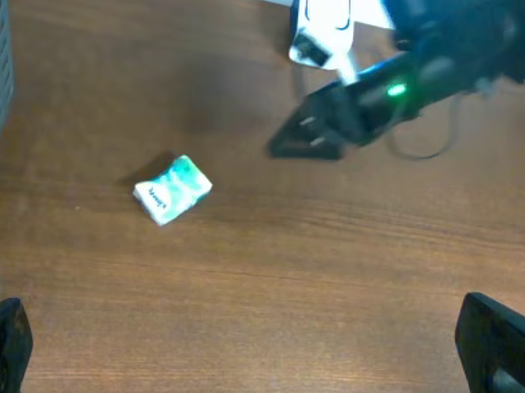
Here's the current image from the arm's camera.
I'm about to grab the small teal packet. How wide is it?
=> ~49 mm
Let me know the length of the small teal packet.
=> ~73 mm
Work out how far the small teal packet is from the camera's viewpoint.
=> ~486 mm
